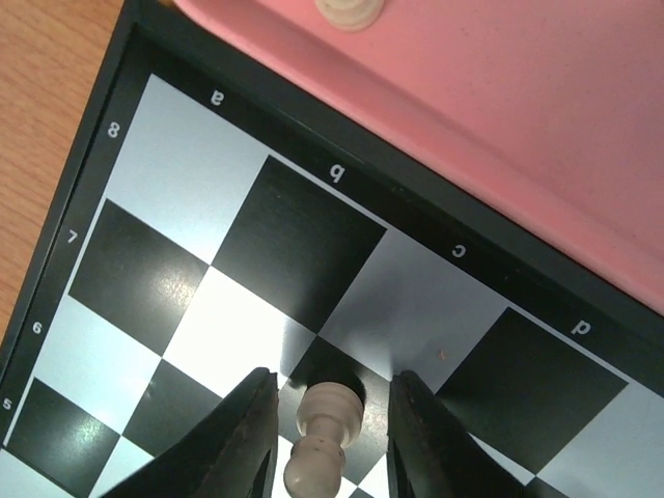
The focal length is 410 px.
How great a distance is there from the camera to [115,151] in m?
0.098

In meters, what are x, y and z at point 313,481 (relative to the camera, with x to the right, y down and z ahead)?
(-0.004, 0.045, 0.078)

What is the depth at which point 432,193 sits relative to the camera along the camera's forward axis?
87mm

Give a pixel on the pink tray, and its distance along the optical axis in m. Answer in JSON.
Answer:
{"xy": [498, 125], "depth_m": 0.094}

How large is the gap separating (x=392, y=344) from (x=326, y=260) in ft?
0.084

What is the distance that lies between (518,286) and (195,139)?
80mm

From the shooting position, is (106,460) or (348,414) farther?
(106,460)

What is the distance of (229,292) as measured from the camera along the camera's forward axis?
10.1cm

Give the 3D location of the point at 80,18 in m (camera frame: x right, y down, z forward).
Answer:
(-0.068, -0.062, 0.109)

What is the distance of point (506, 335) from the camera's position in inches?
3.59

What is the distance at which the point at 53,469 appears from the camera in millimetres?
128

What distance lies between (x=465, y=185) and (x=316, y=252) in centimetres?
3.6

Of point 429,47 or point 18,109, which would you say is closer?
point 429,47

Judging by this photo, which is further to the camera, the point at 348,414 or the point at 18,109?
the point at 18,109

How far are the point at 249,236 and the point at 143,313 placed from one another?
38mm

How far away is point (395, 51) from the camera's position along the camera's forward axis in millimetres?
94

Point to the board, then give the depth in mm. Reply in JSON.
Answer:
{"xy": [157, 260], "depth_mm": 103}

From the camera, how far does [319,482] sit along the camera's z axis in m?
0.078

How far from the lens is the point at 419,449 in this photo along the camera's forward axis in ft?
0.218
